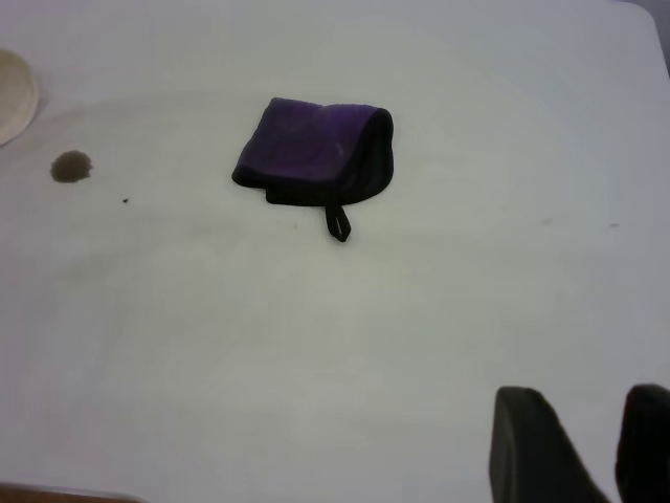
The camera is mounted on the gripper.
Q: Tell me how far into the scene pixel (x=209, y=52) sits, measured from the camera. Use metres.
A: 0.657m
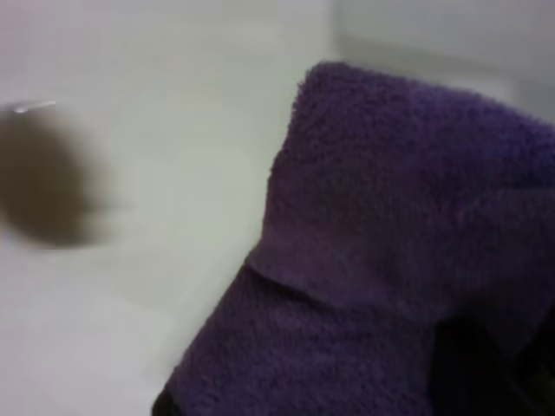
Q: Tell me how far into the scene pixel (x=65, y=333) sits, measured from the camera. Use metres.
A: 0.145m
